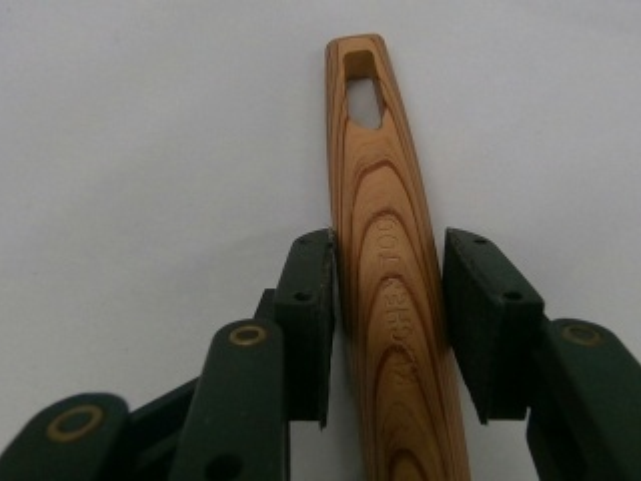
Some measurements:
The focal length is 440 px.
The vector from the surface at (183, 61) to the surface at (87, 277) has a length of 6.4 cm.
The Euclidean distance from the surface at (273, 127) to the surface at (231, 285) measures 4.3 cm.
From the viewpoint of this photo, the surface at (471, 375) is 7.9 cm away.
